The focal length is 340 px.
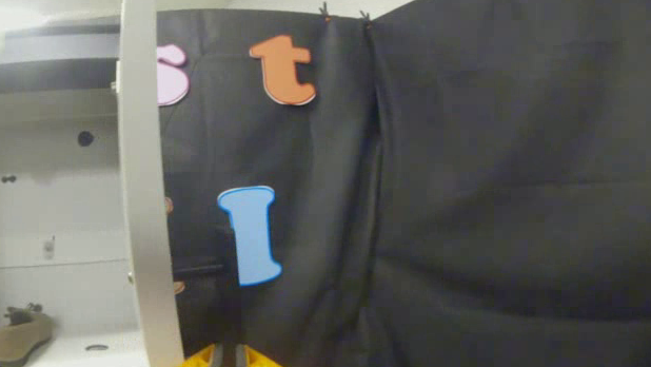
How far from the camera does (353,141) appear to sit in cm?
101.7

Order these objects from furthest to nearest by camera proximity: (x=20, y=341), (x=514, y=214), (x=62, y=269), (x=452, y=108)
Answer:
1. (x=452, y=108)
2. (x=514, y=214)
3. (x=62, y=269)
4. (x=20, y=341)

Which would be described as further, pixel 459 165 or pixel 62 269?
pixel 459 165

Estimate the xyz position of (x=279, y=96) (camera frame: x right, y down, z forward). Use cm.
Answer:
(-12.3, -29.2, 97.8)

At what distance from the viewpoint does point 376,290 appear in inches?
39.72

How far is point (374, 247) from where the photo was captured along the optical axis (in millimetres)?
1036

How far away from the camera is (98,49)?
0.419m

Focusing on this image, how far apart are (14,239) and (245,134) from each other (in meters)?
0.673

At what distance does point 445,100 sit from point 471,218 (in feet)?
1.141

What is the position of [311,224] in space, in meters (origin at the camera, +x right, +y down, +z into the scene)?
(-0.039, 0.131, 0.979)

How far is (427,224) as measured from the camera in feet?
2.920

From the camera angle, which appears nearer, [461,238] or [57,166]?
[57,166]

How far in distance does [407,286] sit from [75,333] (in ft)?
2.735

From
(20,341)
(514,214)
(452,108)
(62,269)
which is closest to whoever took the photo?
(20,341)

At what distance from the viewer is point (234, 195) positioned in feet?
3.000

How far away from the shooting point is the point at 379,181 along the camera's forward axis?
1042 millimetres

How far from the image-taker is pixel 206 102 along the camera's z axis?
0.918 meters

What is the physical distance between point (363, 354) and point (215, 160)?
0.863 m

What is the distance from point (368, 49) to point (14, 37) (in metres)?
1.001

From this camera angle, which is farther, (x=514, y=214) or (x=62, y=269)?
(x=514, y=214)

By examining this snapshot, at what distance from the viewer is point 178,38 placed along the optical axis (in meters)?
0.908

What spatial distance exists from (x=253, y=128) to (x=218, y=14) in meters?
0.476

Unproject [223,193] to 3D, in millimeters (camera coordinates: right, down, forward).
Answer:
(-274, 30, 906)
